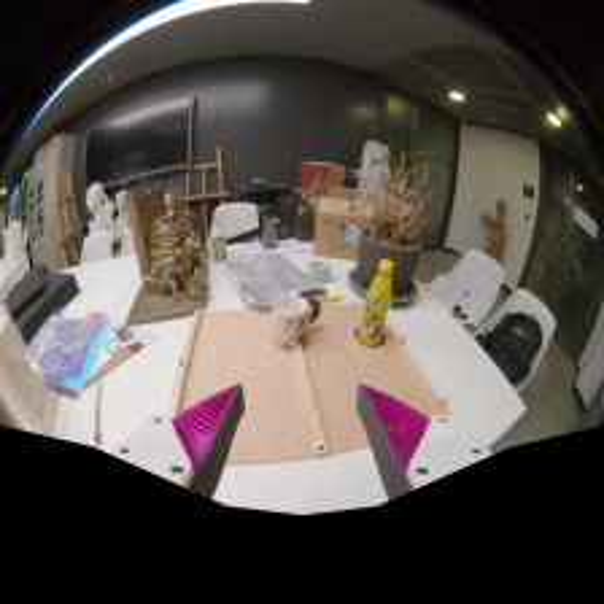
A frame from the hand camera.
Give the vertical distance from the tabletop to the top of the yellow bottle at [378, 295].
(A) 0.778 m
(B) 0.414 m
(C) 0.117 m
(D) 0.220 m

D

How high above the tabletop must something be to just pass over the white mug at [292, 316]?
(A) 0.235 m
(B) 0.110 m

B

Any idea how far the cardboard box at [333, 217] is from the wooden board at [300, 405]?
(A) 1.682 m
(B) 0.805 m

B

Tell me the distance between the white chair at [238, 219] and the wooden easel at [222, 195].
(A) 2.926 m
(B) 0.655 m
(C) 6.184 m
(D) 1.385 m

B

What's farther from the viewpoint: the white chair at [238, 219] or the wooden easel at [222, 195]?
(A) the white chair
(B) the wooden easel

B

